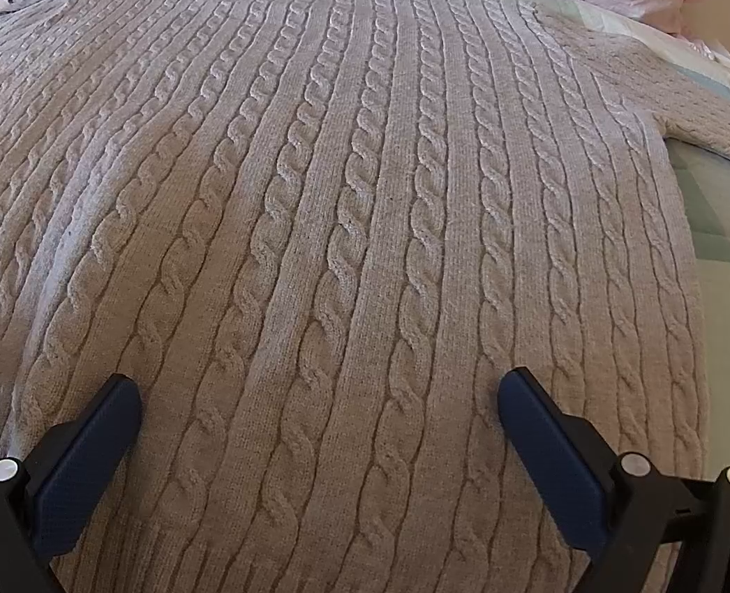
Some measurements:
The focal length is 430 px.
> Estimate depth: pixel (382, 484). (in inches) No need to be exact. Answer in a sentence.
From the viewpoint of this photo, pixel (382, 484) is 4in away.
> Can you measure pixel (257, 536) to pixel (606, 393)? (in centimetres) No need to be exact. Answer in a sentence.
The direct distance between pixel (257, 536) and pixel (606, 393) works out to 10cm.
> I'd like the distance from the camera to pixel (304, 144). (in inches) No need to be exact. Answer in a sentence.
The camera is separated from pixel (304, 144) by 6in.
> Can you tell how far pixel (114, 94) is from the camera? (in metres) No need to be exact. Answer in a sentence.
Relative to the camera, pixel (114, 94) sits at a depth of 0.16m.
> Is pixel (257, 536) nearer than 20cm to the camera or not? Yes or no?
Yes
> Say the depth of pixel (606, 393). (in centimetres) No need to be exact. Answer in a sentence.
The distance from the camera to pixel (606, 393) is 11cm.
